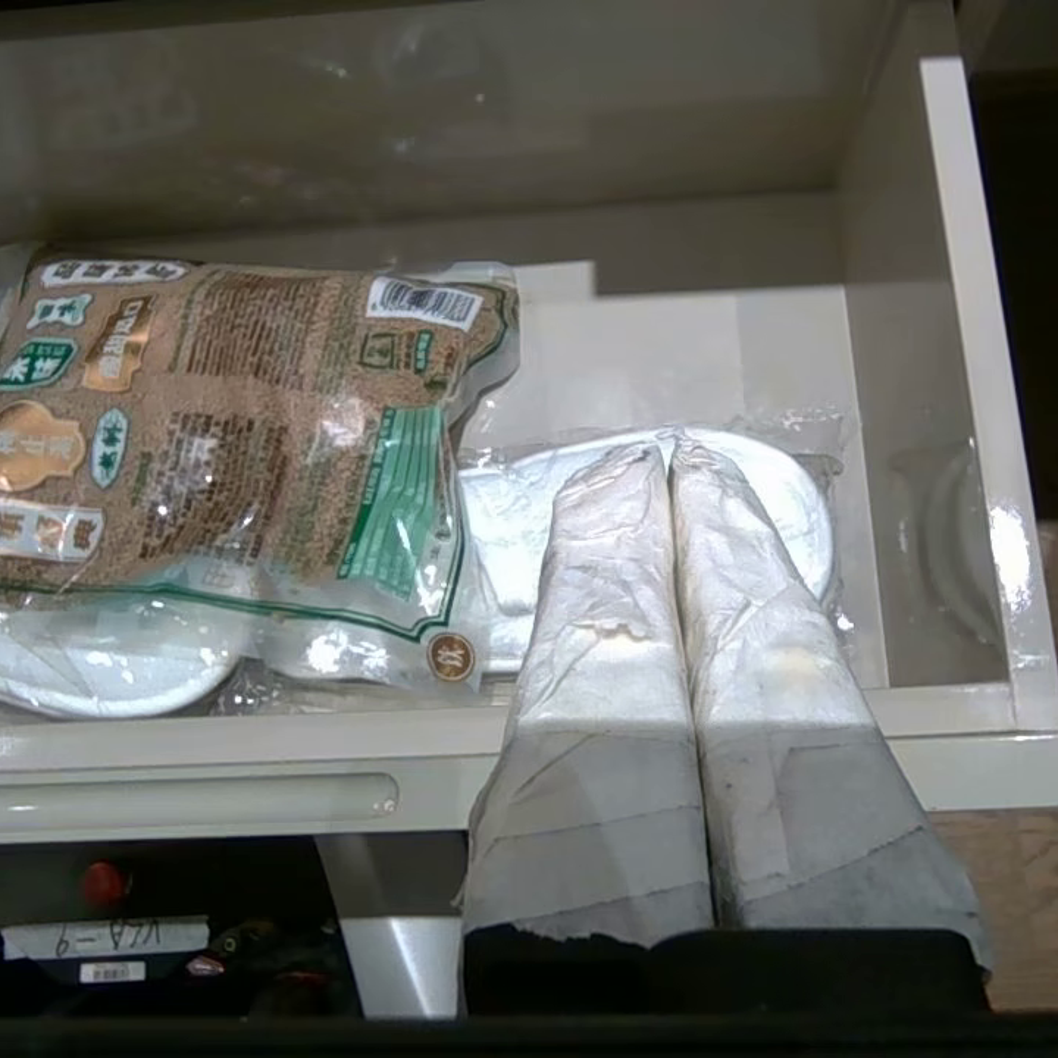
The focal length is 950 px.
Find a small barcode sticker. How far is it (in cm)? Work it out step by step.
Pixel: (444, 306)
Opposite edges: (369, 296), (479, 312)
Size in pixels = √((479 − 369)² + (312 − 296)²) = 111 px
Physical size ≈ 5.5 cm
Distance = focal length × physical size / size in pixels = 950 × 5.5 / 111 = 47.1 cm
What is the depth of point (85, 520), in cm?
43.8
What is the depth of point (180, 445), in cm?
44.2
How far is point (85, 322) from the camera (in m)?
0.466
